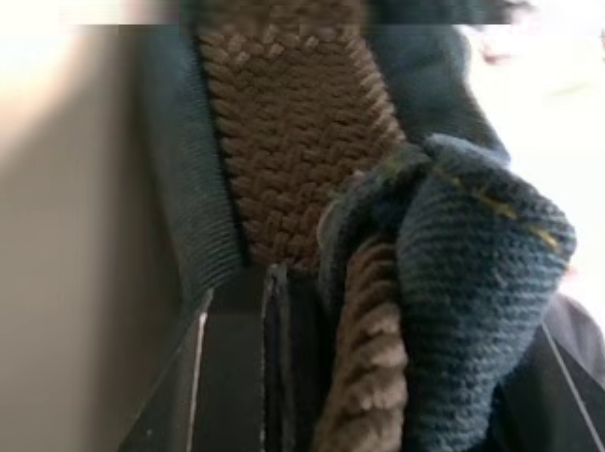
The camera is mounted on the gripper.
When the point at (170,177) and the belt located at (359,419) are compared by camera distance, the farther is the point at (170,177).
